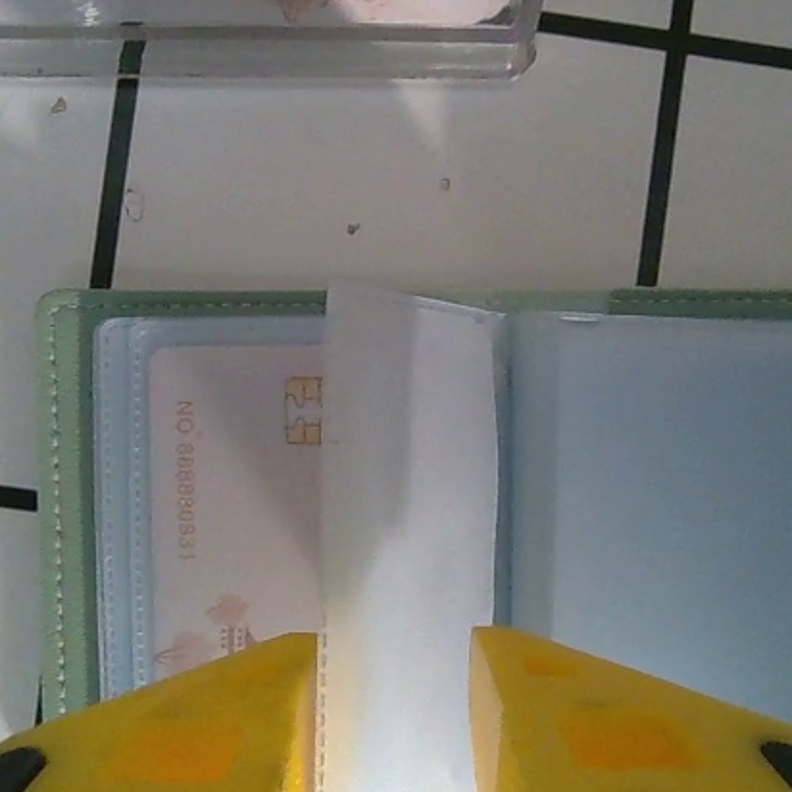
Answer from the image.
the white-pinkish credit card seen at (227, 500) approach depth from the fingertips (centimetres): 3.9
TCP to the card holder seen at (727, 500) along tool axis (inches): 1.6
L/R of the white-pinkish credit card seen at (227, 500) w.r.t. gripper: left
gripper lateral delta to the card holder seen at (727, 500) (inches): 2.3 right
